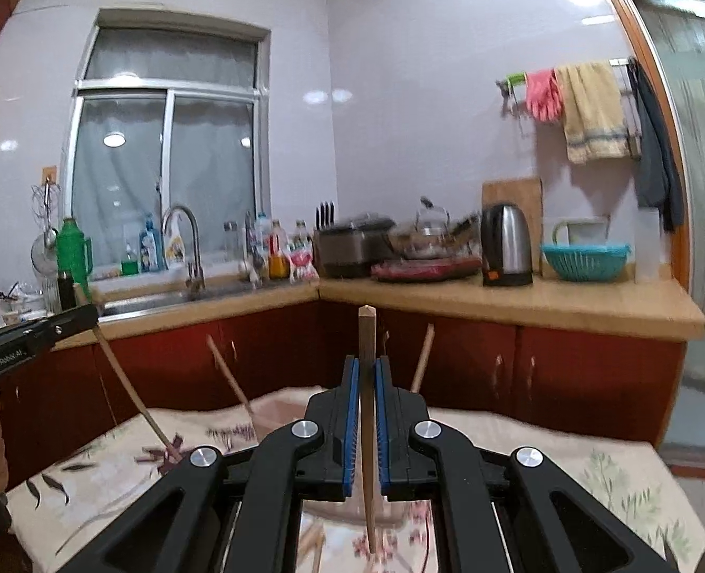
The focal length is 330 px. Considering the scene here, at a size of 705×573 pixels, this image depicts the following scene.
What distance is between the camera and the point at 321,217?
4.918 feet

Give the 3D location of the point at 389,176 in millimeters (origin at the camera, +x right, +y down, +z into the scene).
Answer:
(184, -561, 1581)

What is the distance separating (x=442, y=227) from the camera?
100.4 centimetres

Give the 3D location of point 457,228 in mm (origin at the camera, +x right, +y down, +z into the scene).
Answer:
(305, -169, 900)

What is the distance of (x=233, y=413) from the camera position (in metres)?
0.686

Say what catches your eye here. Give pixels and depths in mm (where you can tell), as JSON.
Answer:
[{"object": "slanted stick", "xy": [130, 389]}, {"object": "upright wooden chopstick", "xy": [367, 331], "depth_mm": 114}, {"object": "clear holder", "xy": [275, 418]}, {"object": "floral cloth", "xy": [605, 478], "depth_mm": 293}]

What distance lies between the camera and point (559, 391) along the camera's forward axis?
0.561 meters

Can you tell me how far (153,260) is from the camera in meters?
1.259

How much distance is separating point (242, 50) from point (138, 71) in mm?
690

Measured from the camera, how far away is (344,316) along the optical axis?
1087mm

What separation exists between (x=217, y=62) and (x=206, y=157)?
2.210 ft

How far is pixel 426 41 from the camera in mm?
1247

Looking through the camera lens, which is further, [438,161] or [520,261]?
[438,161]

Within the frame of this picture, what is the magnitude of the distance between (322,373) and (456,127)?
1.170 meters

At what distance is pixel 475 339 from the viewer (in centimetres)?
70.4

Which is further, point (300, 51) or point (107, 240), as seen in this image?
point (300, 51)

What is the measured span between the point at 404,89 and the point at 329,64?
748 millimetres

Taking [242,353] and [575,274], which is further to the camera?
[242,353]
